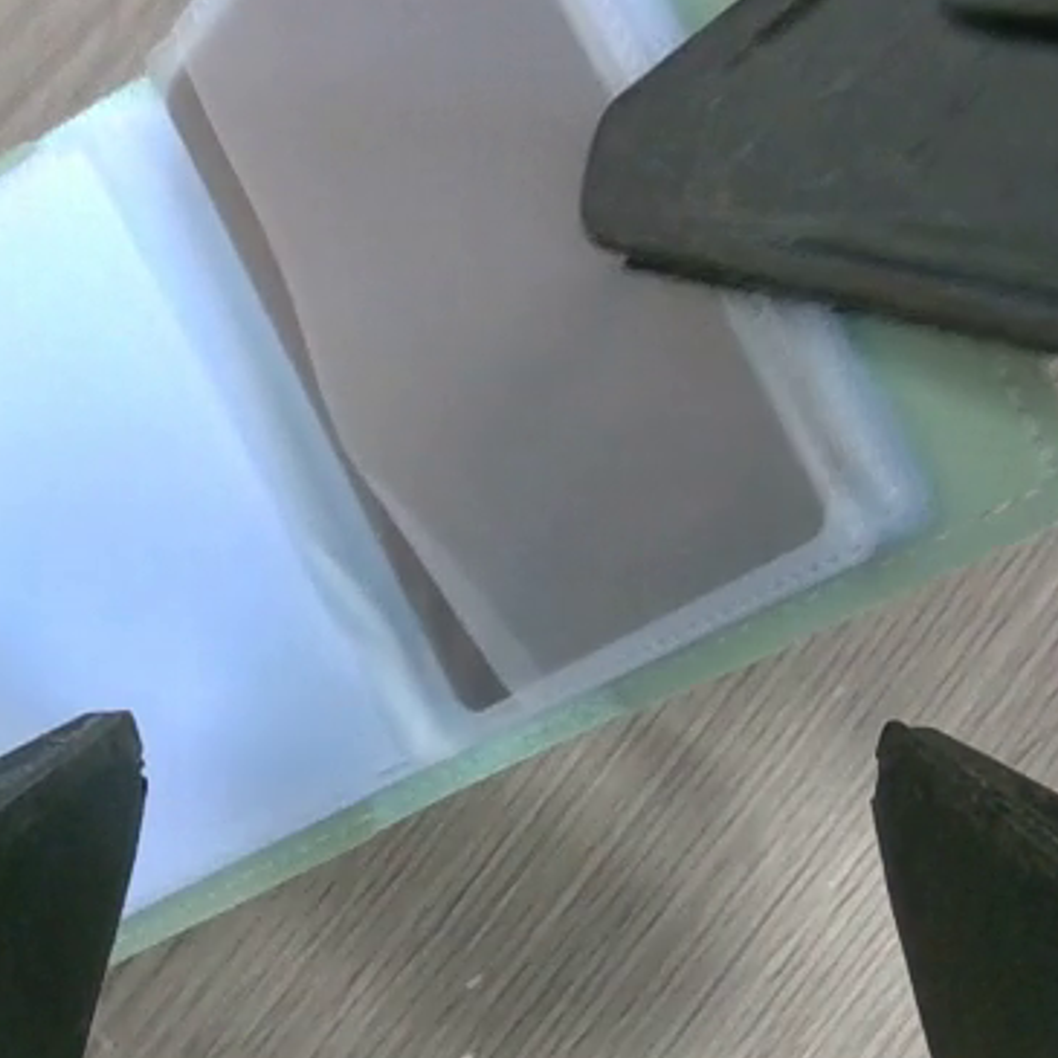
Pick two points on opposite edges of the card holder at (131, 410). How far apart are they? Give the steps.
Actual span: about 9.4 cm
Opposite edges: (159, 53), (493, 770)
Span in the image = sqrt((493 - 159)^2 + (770 - 53)^2) = 791 px
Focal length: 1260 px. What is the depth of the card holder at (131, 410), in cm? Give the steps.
Depth = focal length * actual span / span in the image = 1260 * 9.4 / 791 = 15.0 cm
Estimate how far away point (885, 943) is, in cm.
18.8
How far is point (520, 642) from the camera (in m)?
0.135
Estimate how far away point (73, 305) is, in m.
0.153
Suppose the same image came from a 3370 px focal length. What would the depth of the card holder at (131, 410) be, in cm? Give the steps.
Depth = focal length * actual span / span in the image = 3370 * 9.4 / 791 = 40.0 cm
